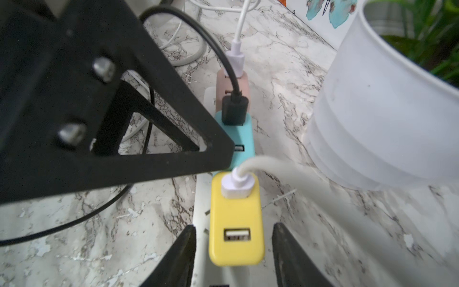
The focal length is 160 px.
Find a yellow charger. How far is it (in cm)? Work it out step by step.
Location: (236, 236)
Endpoints: (210, 219), (262, 219)
Size in the image = 262 - 210 = 52 px
Actual size ~ 2.4 cm
Depth = focal length * actual size / size in the image = 160 * 2.4 / 52 = 7.4 cm
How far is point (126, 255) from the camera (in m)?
0.123
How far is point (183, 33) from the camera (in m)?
0.286
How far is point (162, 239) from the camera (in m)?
0.130
